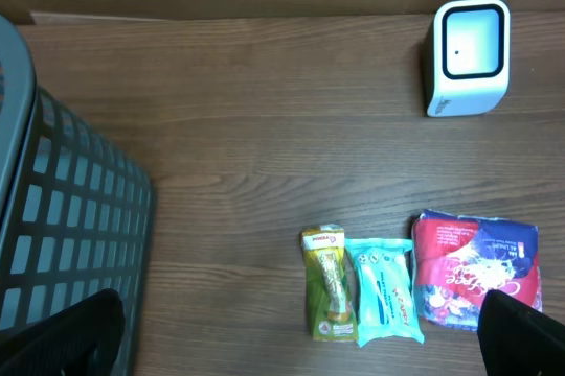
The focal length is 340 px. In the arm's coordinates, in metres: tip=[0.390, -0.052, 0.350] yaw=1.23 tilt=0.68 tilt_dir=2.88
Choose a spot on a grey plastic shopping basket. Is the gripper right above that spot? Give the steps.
Grey plastic shopping basket: at (58, 194)
Going straight down, the gripper lands at: (309, 274)
Offset right in the picture ≈ -0.193 m
Offset up in the picture ≈ 0.062 m
Picture right, in the arm's axes = (cos(yaw), sin(yaw)) = (cos(1.23), sin(1.23)) = (0.334, 0.942)
Picture up, in the arm's axes = (-sin(yaw), cos(yaw)) = (-0.942, 0.334)
Move = offset right × picture right + offset up × picture up = -0.193 × (0.334, 0.942) + 0.062 × (-0.942, 0.334) = (-0.123, -0.161) m
Target = tip + move = (0.390, -0.052) + (-0.123, -0.161) = (0.267, -0.213) m
Distance to move = √((-0.123)² + (-0.161)²) = 0.203 m
Lined up (within 0.02 m)? 0.203 ≥ 0.02, so no
